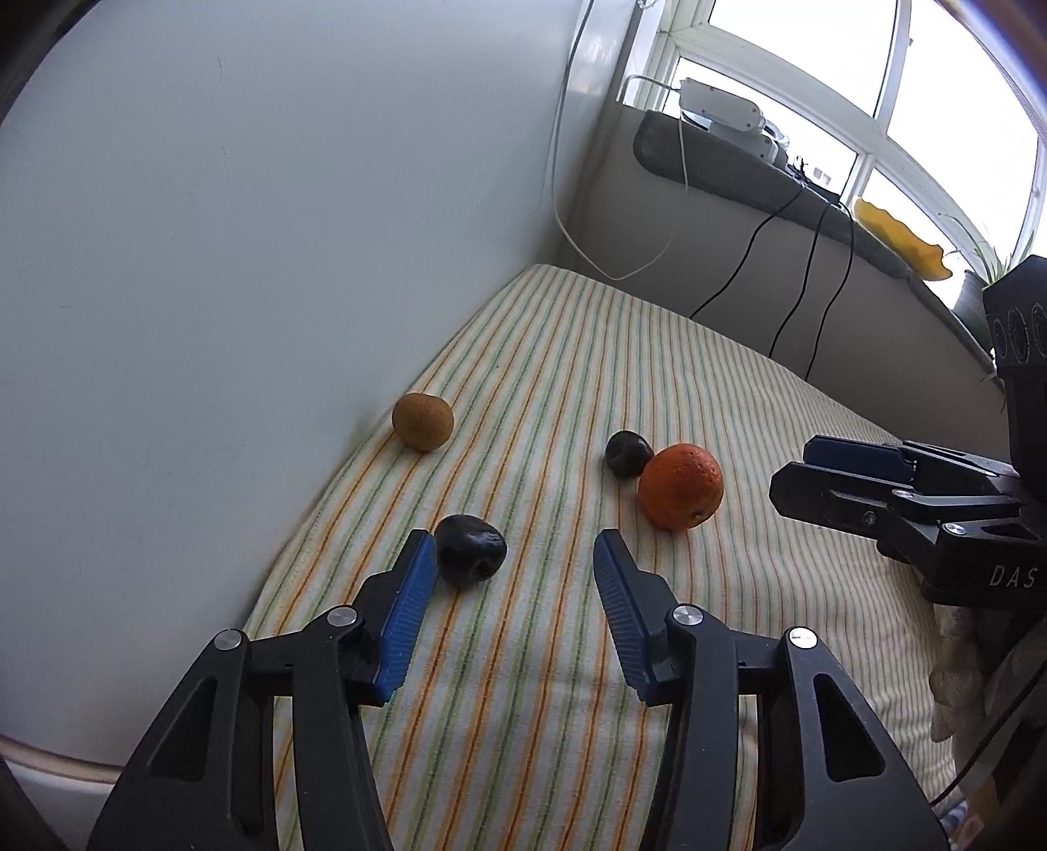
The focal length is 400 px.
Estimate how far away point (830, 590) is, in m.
0.160
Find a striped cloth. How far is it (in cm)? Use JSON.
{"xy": [557, 654], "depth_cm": 12.1}
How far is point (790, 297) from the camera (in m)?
0.415
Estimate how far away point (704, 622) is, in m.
0.075
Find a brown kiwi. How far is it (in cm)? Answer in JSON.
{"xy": [422, 421], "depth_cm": 16.7}
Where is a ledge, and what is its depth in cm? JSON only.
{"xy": [752, 171], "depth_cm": 35.0}
